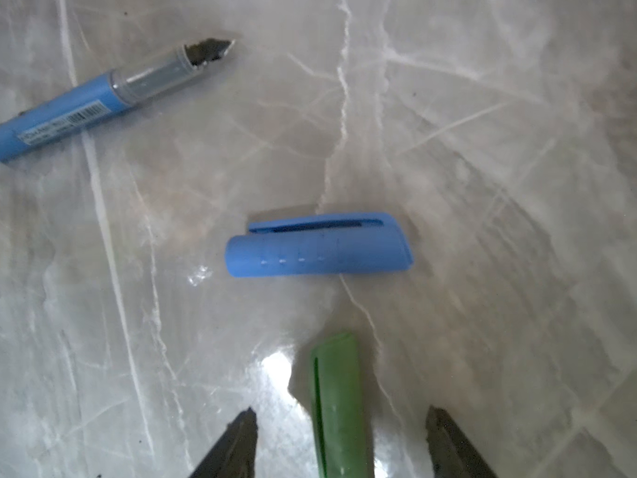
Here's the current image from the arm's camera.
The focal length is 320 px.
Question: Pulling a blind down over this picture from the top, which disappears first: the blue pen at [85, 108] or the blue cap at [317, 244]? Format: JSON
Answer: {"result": "the blue pen"}

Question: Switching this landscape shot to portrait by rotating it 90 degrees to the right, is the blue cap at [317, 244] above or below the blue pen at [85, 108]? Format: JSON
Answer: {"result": "below"}

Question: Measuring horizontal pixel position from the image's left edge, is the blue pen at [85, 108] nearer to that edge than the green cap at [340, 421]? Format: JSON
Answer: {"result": "yes"}

